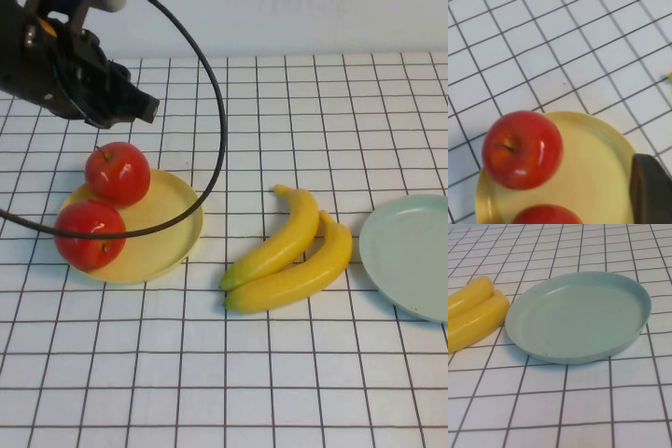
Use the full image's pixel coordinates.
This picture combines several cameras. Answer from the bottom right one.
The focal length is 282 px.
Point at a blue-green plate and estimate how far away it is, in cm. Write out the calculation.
Location: (578, 315)
Edges: (506, 332), (651, 303)
Size in pixels = √((651 - 506)² + (332 - 303)²) = 148 px
Real size ≈ 18.8 cm
Distance from the camera = focal length × real size / size in pixels = 282 × 18.8 / 148 = 35.8 cm
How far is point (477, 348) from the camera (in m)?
0.363
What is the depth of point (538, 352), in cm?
33.9
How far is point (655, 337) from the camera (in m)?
0.343
